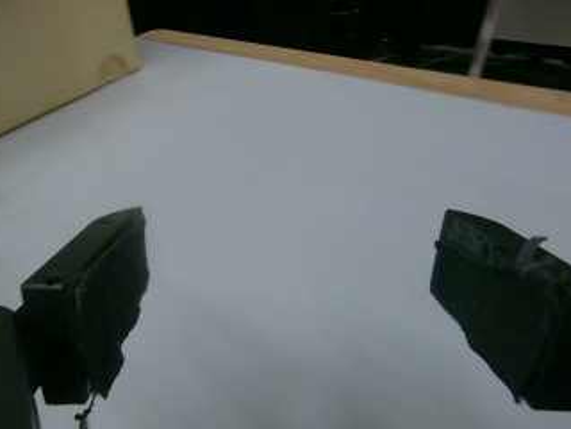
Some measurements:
Prompt: How far from the camera would you say the surface at (416, 328) is? I need it in centimeters. Leave out the unit.
Response: 21.0

Prompt: camera to the surface at (106, 97) distance pls
I need it in centimeters. Leave out the unit.
Response: 44.5

Prompt: Please estimate how far the surface at (75, 360) lies from the surface at (536, 38). I need it in centimeters. Leave out the unit.
Response: 188.1

Prompt: Which is closer to where the photo was taken from, the surface at (486, 236) or the surface at (536, 38)?
Response: surface at (486, 236)

Prompt: Please compare the surface at (75, 360) and the surface at (311, 286) and say which is nearer to the camera.
Response: surface at (75, 360)

Prompt: dist the surface at (127, 227) to the surface at (416, 328)? I need it in centimeters. Leave out the unit.
Response: 17.3

Prompt: Please tell me the depth of the surface at (127, 227) as seen from the camera. I need it in centimeters. Leave out the unit.
Response: 8.3

